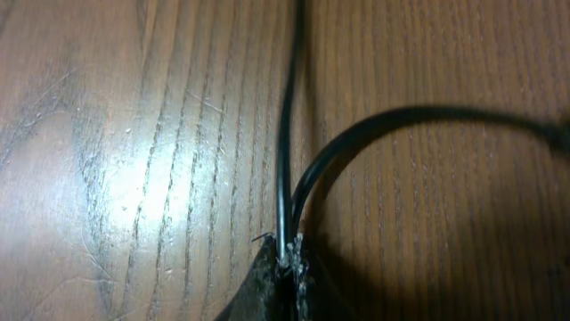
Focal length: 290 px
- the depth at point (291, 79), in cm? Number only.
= 11.0
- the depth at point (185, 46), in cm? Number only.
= 11.9
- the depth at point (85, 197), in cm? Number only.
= 11.3
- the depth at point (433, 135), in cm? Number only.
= 10.0
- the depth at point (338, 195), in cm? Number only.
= 10.0
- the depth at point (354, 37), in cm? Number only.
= 11.0
